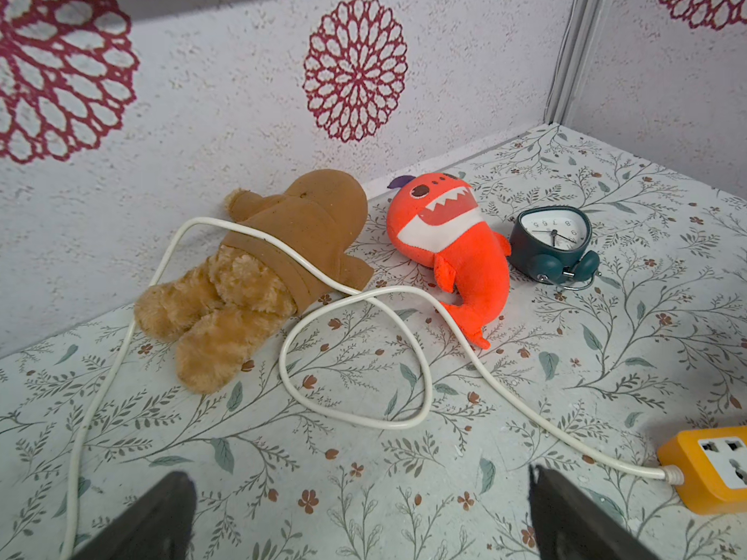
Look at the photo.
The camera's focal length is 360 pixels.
Input: In a horizontally flipped copy of this photo, which side would the orange shark toy at <462, 251> be on compared with the brown plush toy at <274, 268>, left or right?
Output: Left
Input: Asked which side of the orange shark toy at <462, 251> the brown plush toy at <274, 268> is on, which answer would be a lie, left or right?
Output: Right
